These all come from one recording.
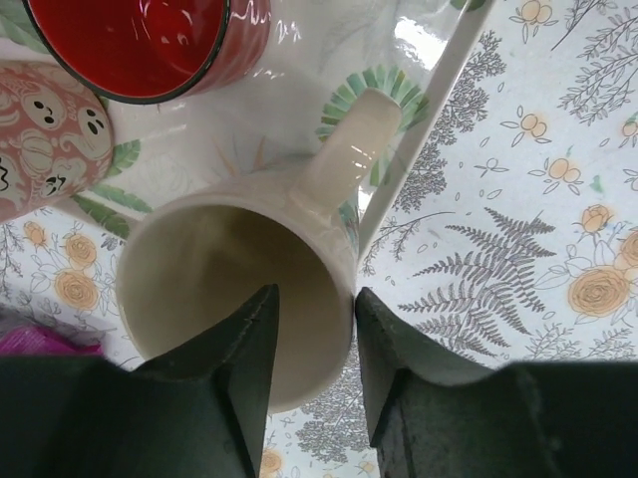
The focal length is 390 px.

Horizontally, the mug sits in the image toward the left.
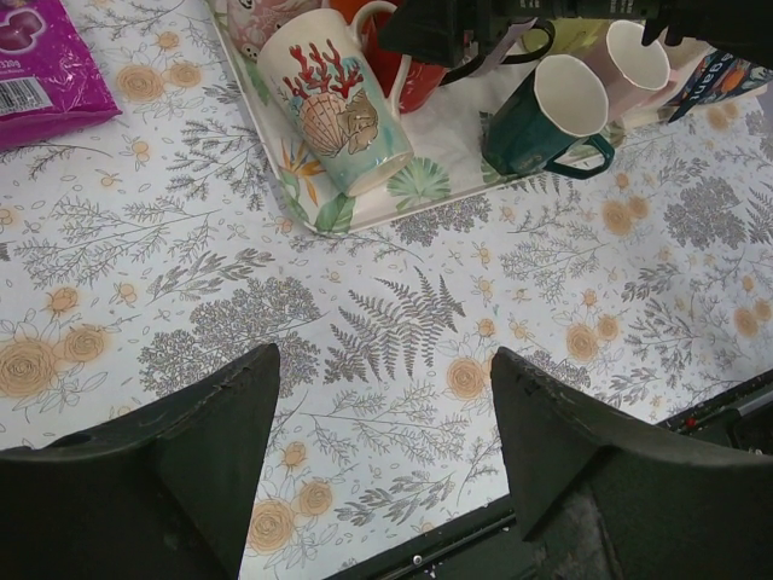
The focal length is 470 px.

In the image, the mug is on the right.
